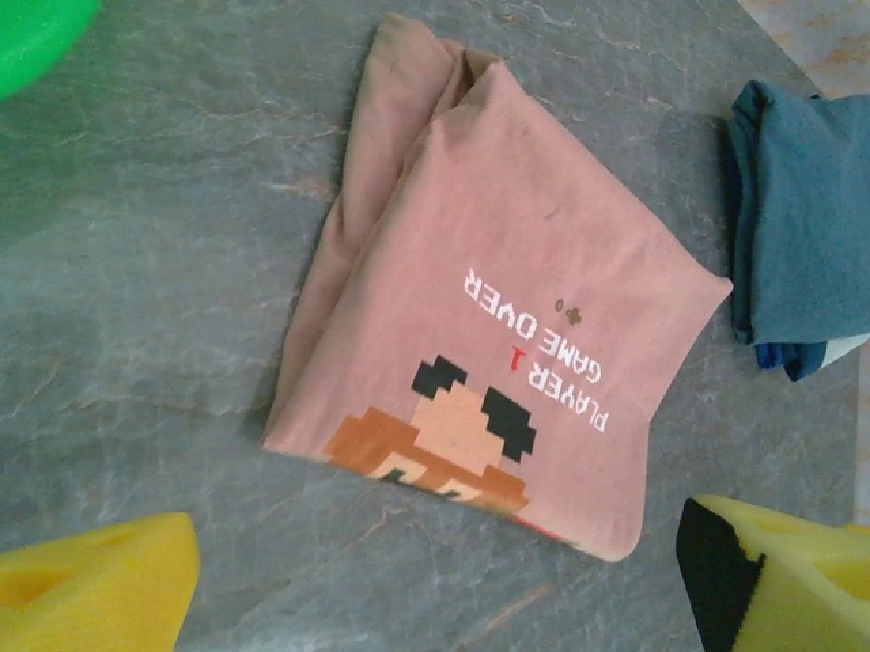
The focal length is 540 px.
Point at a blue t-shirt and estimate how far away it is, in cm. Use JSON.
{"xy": [802, 238], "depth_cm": 44.3}
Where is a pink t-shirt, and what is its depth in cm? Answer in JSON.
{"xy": [496, 291], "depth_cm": 26.9}
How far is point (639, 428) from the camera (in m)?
0.347
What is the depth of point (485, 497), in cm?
26.1
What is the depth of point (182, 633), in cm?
21.5
